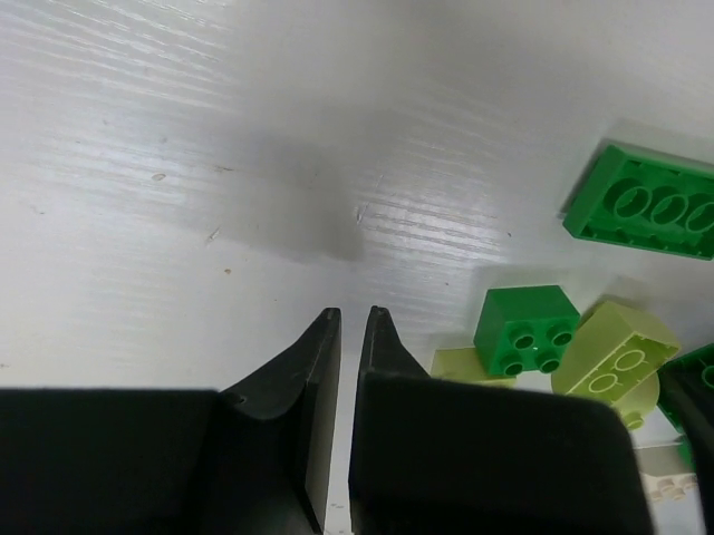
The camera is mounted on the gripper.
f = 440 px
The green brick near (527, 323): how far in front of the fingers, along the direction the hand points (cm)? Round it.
Close to 1 cm.

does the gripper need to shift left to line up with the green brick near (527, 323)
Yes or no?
No

